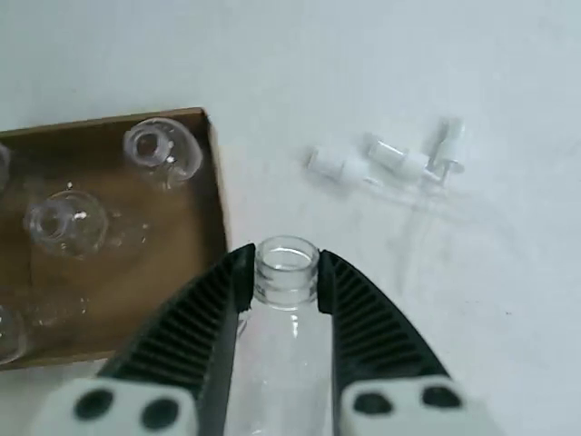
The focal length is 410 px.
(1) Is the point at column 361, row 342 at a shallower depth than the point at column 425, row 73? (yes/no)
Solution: yes
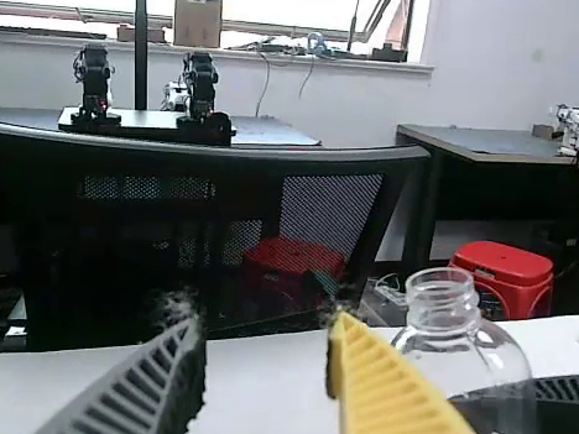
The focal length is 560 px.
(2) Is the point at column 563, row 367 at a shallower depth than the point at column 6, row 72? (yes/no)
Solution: yes
